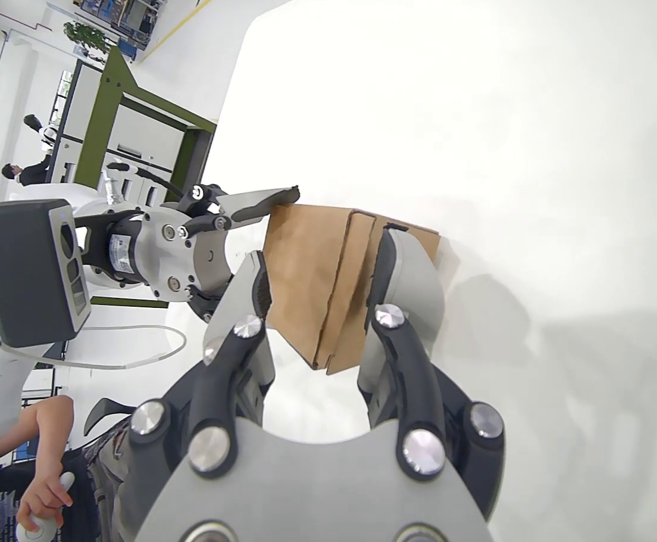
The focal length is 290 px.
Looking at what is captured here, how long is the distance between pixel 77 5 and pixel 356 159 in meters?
6.722

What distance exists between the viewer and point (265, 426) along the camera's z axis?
1.029ft

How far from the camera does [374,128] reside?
24.3 cm

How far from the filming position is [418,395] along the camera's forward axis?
0.070m

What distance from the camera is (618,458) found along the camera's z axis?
0.410 ft

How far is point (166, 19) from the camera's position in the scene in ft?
12.466

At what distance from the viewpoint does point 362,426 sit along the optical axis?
22.8cm

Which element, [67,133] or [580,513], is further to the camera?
[67,133]

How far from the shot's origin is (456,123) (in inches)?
7.58

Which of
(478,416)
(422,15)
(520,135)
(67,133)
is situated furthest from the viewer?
(67,133)

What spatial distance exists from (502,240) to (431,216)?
0.050 m

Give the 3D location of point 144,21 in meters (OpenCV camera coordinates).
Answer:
(-2.968, -4.009, 4.068)

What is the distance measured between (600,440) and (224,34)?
10.076 ft

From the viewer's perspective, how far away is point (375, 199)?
0.237 metres

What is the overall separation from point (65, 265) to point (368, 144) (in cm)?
22.7

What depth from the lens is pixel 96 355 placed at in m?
3.543

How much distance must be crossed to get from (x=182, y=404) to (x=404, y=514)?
5.7cm

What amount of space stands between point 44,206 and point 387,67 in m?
0.263

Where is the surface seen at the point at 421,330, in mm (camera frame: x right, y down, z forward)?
(32, 21, 102)

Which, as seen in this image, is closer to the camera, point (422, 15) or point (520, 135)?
point (520, 135)

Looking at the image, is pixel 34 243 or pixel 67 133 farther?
pixel 67 133

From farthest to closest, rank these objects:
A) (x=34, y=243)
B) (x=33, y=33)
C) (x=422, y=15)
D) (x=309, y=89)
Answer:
(x=33, y=33), (x=309, y=89), (x=422, y=15), (x=34, y=243)

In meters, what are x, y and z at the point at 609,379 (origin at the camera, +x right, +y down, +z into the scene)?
(0.135, 0.053, 0.131)
